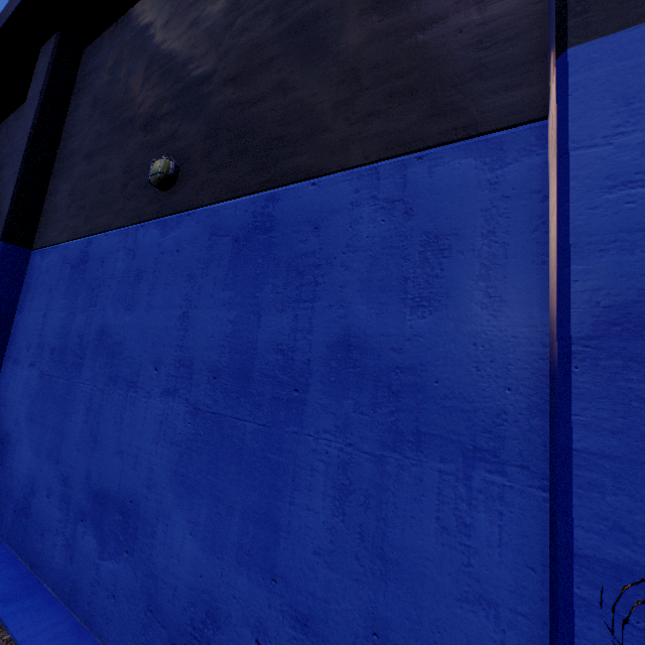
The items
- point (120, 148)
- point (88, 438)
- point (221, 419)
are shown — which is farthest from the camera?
point (120, 148)

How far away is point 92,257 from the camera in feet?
17.6

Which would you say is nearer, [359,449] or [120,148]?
[359,449]

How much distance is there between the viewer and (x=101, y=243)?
5281 mm

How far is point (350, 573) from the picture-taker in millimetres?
2318

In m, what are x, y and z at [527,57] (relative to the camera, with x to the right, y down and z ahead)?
(1.51, -1.94, 2.37)

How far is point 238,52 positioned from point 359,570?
19.3 feet

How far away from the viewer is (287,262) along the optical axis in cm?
317

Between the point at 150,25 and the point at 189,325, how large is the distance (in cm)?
611

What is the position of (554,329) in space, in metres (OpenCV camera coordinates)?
(1.21, 0.03, 1.68)

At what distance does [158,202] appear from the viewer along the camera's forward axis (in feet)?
15.1

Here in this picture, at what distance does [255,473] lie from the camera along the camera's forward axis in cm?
290

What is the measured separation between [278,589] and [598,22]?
13.9 feet

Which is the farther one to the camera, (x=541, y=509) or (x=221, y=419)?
(x=221, y=419)

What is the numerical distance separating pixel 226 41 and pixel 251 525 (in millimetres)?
5981

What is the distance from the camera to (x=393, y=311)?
2.52m

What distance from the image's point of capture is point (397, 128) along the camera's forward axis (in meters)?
2.82

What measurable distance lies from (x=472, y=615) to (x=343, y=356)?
1.80 m

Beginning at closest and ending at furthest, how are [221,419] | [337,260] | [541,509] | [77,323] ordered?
[541,509] → [337,260] → [221,419] → [77,323]

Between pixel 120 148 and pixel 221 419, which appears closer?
pixel 221 419

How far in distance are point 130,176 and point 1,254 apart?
3.68 m

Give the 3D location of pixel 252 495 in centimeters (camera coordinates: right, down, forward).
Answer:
(-62, 154, 287)

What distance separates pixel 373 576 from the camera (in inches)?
88.0
